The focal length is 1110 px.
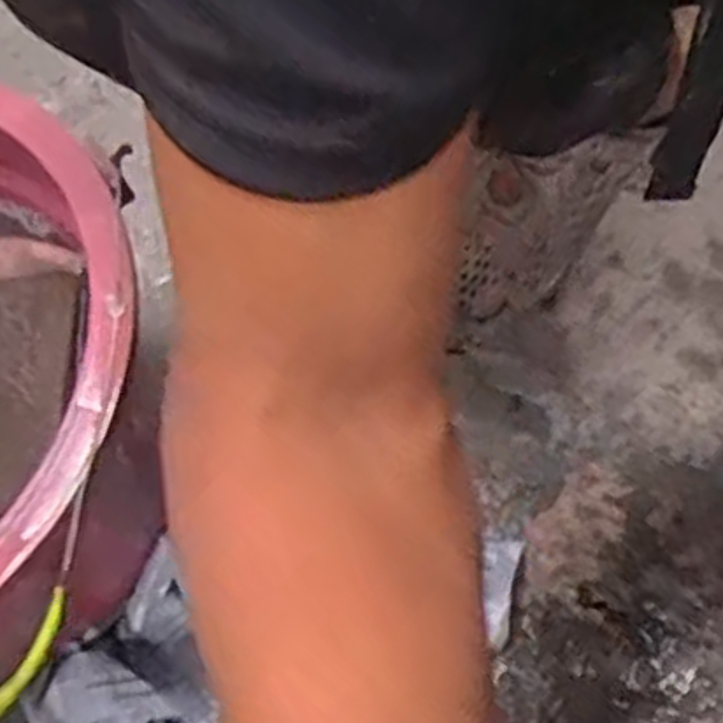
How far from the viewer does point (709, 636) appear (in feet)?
1.836

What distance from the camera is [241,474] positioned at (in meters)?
0.265

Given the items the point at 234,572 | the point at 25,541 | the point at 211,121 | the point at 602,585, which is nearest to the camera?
the point at 211,121

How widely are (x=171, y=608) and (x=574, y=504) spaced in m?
0.223

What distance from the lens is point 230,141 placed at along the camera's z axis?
23.3cm

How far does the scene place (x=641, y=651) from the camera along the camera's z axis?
56.1 cm

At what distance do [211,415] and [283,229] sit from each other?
5.0cm

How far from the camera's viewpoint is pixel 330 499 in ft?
0.874

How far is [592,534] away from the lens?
0.591m

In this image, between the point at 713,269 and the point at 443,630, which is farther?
the point at 713,269

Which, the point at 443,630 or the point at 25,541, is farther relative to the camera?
the point at 25,541

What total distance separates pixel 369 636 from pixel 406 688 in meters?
0.016

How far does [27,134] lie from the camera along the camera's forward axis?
0.478 m

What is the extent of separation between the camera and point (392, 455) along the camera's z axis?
10.91 inches

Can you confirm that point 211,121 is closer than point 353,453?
Yes

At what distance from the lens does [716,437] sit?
0.602 m

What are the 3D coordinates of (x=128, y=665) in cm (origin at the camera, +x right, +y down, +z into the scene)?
(-11.8, 15.5, 57.0)

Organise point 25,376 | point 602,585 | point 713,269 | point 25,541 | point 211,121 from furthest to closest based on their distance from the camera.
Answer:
1. point 713,269
2. point 602,585
3. point 25,376
4. point 25,541
5. point 211,121

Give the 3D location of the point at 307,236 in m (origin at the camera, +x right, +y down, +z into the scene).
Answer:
(-0.012, -0.028, 0.246)

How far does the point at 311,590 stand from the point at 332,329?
62 mm

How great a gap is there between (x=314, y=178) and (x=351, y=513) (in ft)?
0.272

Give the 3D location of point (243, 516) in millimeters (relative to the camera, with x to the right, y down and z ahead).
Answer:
(-28, 37, 262)
